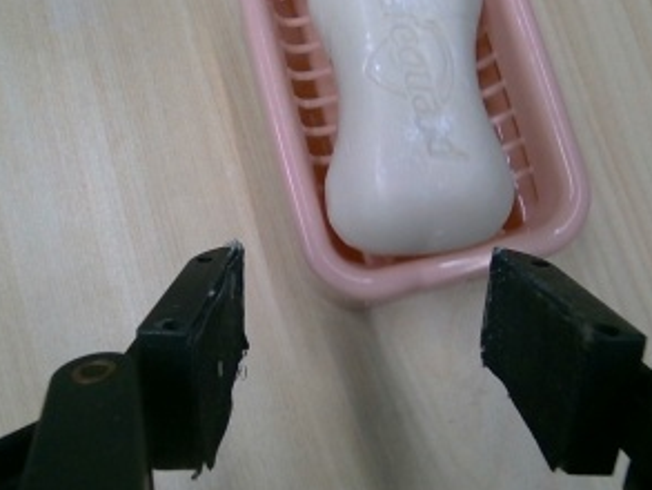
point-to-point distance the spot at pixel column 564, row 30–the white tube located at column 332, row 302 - not found
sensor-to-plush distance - not in frame
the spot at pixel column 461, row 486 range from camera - 15.6 centimetres
